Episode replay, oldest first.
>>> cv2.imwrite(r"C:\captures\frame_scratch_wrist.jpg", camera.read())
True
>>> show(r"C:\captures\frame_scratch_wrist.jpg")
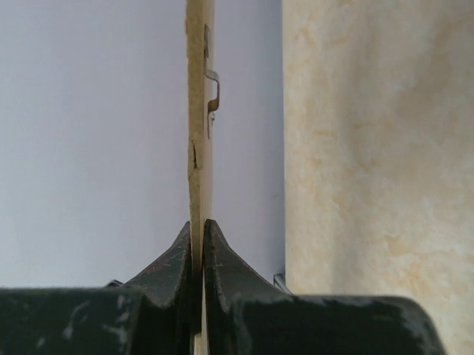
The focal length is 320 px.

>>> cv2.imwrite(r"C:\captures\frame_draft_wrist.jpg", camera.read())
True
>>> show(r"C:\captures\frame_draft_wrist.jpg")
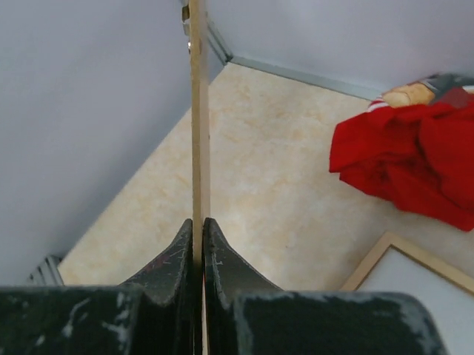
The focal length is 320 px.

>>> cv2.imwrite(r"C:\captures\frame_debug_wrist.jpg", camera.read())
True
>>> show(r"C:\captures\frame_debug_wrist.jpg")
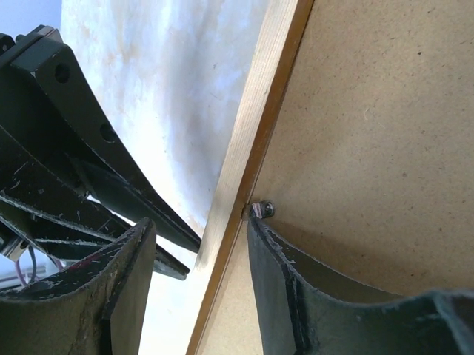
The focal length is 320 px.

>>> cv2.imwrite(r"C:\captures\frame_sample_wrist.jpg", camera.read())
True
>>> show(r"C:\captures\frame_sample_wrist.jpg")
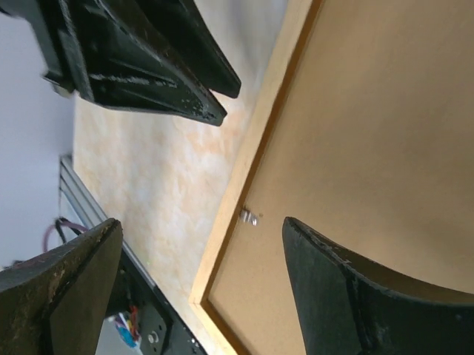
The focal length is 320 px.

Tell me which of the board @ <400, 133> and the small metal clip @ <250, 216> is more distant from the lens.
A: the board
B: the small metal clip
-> B
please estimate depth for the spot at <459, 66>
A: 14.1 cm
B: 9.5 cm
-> A
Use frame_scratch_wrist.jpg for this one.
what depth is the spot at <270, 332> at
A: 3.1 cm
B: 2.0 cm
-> A
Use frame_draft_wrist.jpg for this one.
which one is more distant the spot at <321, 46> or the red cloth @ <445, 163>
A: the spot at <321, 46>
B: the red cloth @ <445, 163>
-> A
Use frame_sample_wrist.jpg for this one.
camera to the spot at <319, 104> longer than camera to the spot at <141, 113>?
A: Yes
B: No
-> B
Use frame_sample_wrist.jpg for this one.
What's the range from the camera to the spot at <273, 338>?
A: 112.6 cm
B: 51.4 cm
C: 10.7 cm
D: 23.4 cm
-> D
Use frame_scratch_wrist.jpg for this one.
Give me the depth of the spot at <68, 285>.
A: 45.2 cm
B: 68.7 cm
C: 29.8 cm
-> B
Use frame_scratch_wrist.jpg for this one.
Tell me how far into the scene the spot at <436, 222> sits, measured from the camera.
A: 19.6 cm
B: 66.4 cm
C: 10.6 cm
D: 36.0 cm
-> D
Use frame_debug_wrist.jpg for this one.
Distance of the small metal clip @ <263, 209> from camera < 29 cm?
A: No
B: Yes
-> B
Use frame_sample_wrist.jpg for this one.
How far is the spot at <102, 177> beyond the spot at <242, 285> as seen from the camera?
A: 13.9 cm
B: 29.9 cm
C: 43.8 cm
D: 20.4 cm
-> D
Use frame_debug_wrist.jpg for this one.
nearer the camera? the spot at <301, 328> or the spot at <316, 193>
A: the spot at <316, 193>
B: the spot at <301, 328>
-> B
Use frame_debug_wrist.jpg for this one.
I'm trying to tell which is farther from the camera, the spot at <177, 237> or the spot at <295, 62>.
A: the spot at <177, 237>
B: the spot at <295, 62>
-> A
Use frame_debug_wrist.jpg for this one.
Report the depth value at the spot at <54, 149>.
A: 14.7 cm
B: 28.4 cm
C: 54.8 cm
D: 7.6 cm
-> A
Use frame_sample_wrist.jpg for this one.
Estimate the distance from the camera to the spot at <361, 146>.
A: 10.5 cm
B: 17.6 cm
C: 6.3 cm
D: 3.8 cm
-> B
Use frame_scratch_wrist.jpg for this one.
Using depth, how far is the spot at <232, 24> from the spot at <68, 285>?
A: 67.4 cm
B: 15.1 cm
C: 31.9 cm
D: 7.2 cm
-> A
